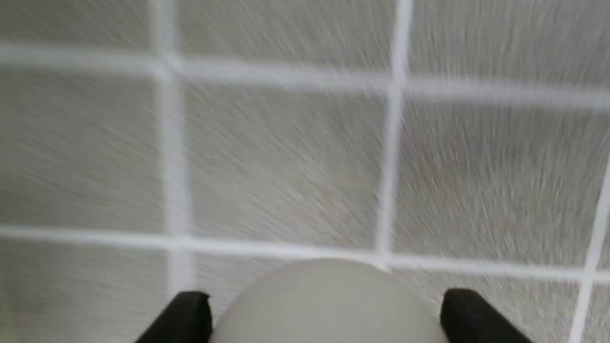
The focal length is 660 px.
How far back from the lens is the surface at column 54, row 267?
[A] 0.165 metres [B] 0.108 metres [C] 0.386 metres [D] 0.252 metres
A
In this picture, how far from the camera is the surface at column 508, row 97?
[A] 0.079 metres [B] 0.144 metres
B
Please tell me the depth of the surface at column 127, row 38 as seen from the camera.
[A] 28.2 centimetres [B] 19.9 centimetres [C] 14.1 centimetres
C
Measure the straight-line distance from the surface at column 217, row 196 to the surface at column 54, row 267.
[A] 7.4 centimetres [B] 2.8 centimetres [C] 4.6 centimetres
C
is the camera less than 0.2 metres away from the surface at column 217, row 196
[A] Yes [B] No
A
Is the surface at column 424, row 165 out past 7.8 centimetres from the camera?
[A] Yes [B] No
A
